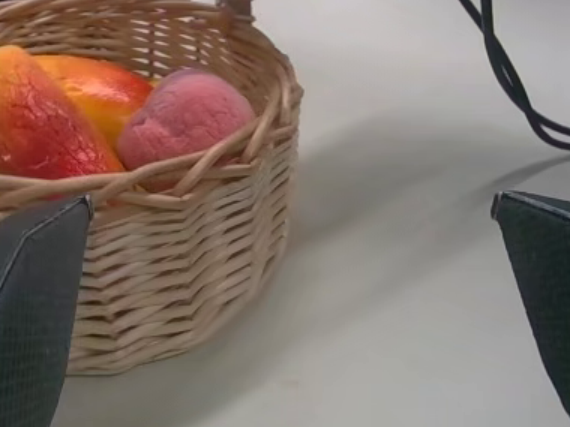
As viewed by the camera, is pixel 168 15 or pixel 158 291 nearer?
pixel 158 291

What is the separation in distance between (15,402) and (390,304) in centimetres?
23.9

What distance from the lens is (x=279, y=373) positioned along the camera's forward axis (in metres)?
0.25

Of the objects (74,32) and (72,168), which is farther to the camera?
(74,32)

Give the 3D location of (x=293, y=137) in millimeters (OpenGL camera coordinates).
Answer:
(3, 29, -227)

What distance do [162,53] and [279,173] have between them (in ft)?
0.48

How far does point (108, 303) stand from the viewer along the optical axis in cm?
21.1

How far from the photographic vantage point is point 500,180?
0.39m

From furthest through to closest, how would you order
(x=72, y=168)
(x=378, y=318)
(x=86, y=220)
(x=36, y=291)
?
1. (x=378, y=318)
2. (x=72, y=168)
3. (x=86, y=220)
4. (x=36, y=291)

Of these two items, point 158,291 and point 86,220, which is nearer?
point 86,220

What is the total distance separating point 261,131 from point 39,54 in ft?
0.57

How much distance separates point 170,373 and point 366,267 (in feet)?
0.38

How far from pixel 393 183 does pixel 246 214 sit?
17.7 centimetres

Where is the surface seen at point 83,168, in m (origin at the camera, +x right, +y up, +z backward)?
(-0.076, 0.017, -0.216)

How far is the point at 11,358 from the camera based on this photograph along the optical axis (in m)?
0.07

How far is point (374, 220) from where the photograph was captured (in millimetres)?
341

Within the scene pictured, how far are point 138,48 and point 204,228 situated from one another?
0.561 feet

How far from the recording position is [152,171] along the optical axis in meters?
0.18

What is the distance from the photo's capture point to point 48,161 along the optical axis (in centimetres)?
21.4

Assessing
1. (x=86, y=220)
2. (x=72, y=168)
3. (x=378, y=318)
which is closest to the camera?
(x=86, y=220)

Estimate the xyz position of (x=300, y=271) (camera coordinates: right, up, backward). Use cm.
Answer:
(0.7, -2.9, -30.2)

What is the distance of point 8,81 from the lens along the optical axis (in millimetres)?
225

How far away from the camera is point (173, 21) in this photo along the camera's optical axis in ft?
1.06
